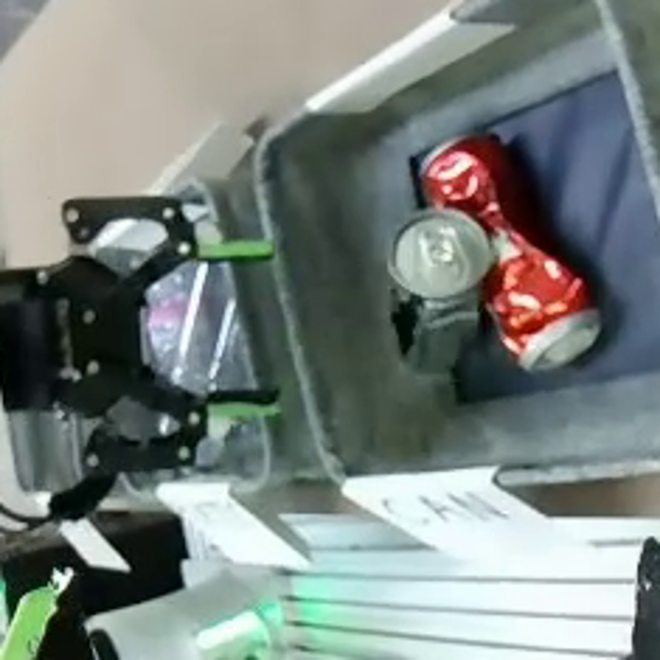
> Edge to edge, how wide is the silver can at (x=442, y=251)?
approx. 0.054 m
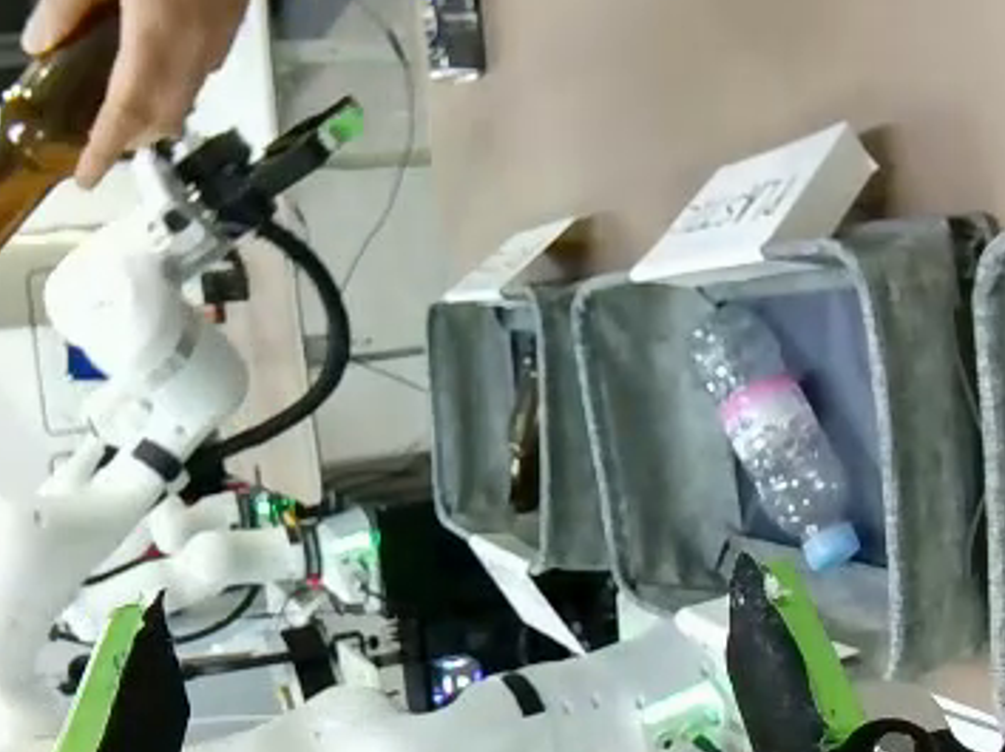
> Edge to edge, how wide is the plastic bottle at (x=779, y=438)?
approx. 0.048 m
